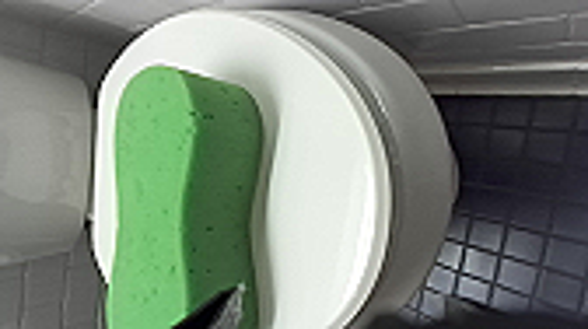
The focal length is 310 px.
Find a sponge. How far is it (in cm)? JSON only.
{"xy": [190, 131], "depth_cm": 19.3}
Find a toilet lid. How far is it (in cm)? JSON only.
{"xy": [323, 197], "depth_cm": 19.9}
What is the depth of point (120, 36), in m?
0.595
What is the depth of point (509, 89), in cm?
47.5
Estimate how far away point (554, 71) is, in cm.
41.1
